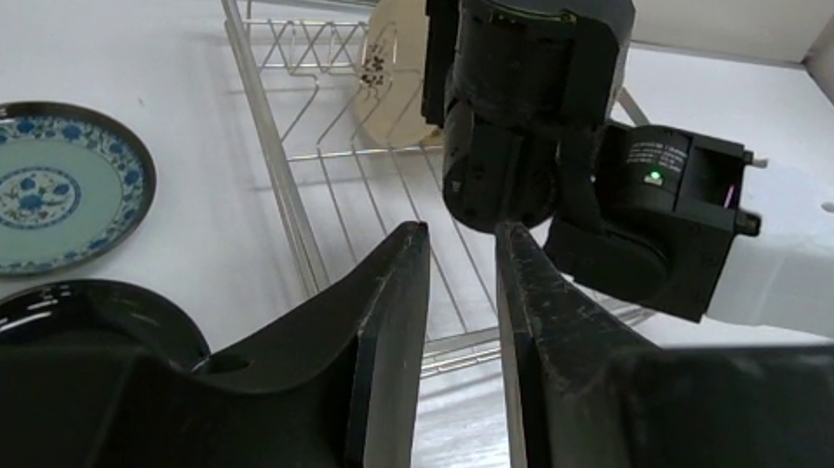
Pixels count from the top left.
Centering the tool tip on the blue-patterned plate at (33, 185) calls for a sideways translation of 11.8 in left.
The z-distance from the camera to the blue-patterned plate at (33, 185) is 18.0 in.
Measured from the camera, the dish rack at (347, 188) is 21.8 in away.
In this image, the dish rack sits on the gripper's left.
